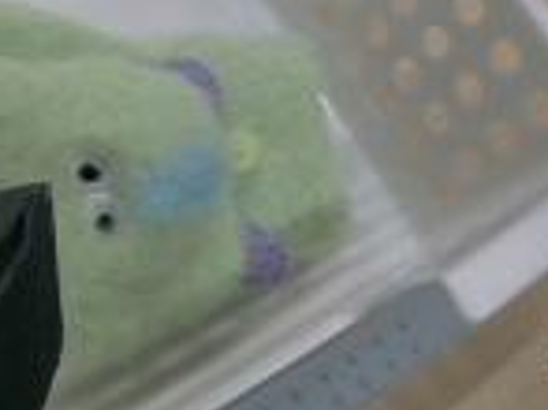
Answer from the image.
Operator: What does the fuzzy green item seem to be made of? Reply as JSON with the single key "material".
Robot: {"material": "fabric"}
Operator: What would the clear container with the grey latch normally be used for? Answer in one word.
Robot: Storage
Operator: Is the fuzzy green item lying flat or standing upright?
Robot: Lying flat
Operator: What distance separates the point at (61, 277) from the point at (430, 9), in millimeters? Just the number.
Robot: 120
Operator: Let me check the distance from the point at (102, 300) to the spot @ (106, 184). In millimeters, please. Just the number.
Robot: 23
Operator: Of the point at (274, 389) and the spot @ (106, 184), which lies nearer to the camera?
Robot: point at (274, 389)
Operator: Estimate depth: the point at (61, 277). In millimeters, please. Just the number.
Robot: 160
